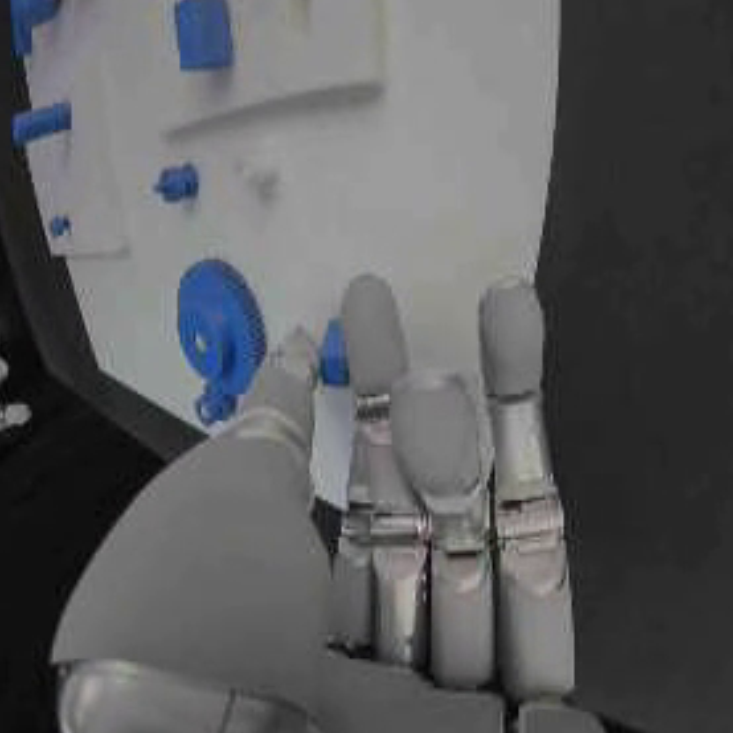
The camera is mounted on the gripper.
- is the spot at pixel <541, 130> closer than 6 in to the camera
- yes
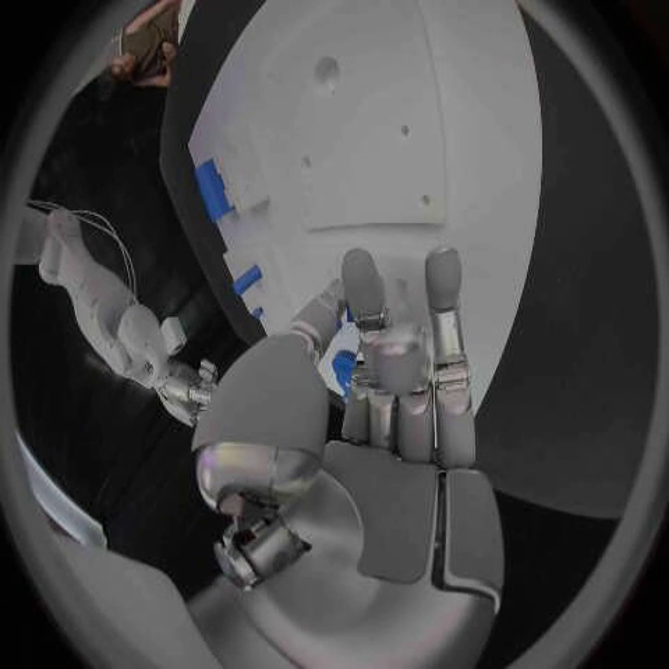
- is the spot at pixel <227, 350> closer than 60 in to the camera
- yes
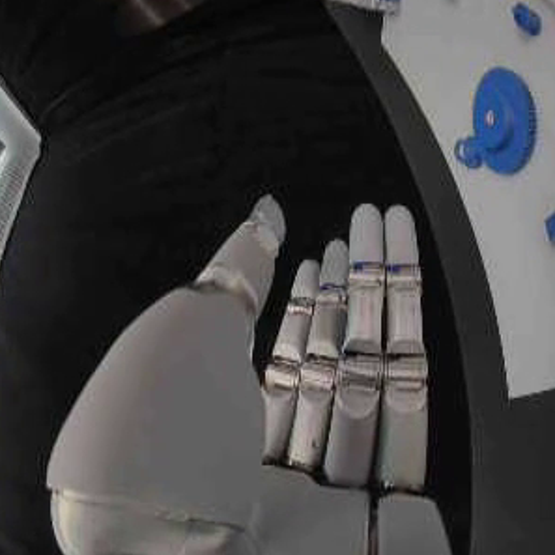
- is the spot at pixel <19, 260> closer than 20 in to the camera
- no
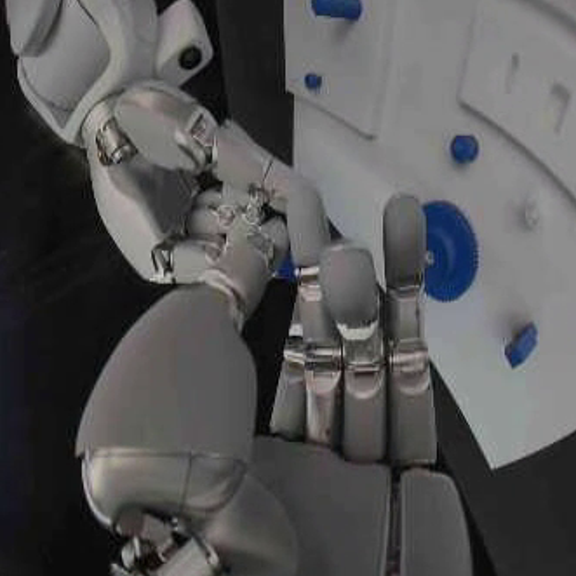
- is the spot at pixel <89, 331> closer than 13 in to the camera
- no
